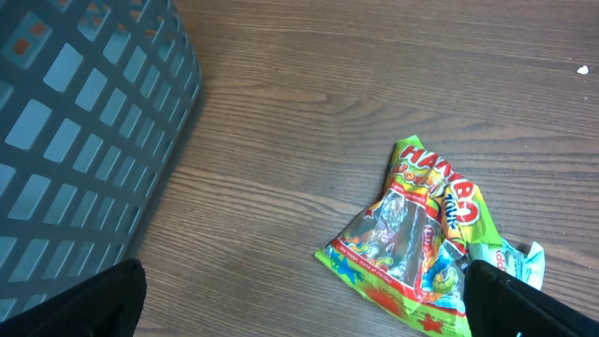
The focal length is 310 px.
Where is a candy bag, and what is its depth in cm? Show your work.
Location: (396, 254)
Edge pixels: (383, 307), (473, 184)
Apparent size = √((473 − 383)² + (307 − 184)²) = 152 px
Actual size ≈ 13.5 cm
Depth = focal length × actual size ÷ apparent size = 310 × 13.5 ÷ 152 = 27.5 cm
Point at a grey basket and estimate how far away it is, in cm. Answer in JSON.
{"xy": [103, 94], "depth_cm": 20.3}
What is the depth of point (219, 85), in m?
0.381
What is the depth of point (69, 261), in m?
0.216
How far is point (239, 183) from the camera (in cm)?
33.8
